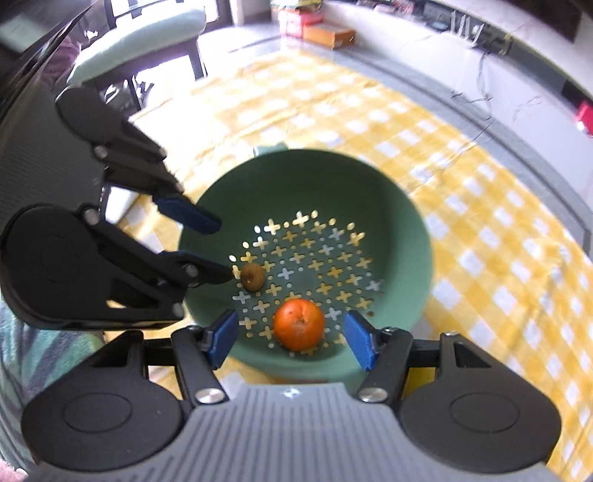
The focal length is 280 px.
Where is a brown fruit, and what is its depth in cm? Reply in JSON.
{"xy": [252, 273], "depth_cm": 25.4}
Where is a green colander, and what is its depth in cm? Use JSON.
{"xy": [334, 235], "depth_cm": 29.5}
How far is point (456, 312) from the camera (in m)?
0.249
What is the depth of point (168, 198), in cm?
14.6
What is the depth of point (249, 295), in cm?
26.7
